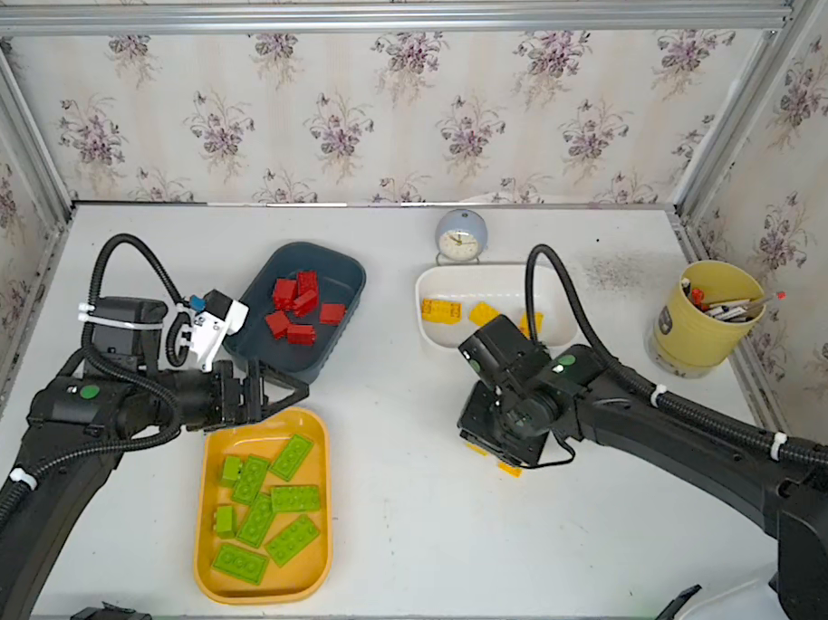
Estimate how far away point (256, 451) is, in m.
0.922
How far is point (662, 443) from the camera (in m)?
0.534
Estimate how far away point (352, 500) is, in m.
0.894
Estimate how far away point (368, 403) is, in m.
0.978
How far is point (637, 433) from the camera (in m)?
0.554
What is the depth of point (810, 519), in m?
0.426
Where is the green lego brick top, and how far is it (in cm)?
(284, 499), 85.8 cm
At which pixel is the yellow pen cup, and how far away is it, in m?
(711, 306), 0.987 m
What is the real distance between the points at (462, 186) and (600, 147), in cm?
25.8
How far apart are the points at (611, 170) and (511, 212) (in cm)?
20.0
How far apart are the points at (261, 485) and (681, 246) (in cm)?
86.4
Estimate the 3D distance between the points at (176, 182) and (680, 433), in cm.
98.5
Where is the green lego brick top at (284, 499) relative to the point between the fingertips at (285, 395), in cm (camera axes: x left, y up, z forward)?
1.4, -15.5, 10.7
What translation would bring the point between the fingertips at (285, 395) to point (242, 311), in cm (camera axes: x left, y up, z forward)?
4.6, 9.6, -2.0
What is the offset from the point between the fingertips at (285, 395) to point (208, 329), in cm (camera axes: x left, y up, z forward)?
7.9, 7.8, -3.7
